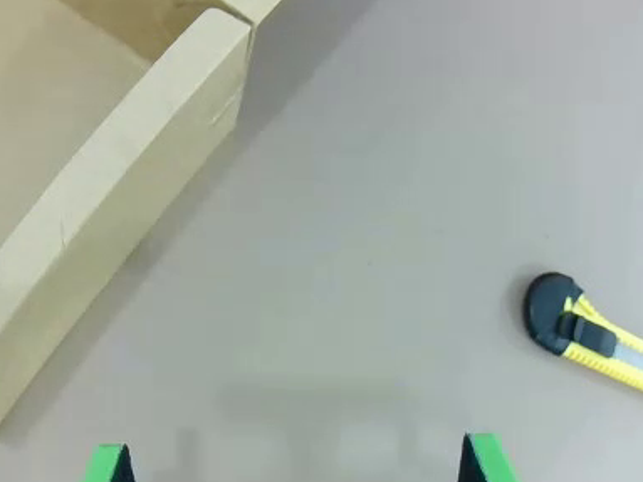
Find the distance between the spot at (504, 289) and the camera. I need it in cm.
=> Roughly 29cm.
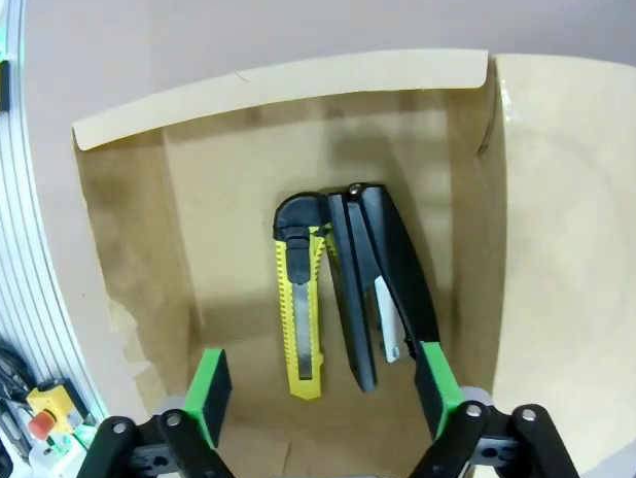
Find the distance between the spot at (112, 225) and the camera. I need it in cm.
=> Roughly 17cm.
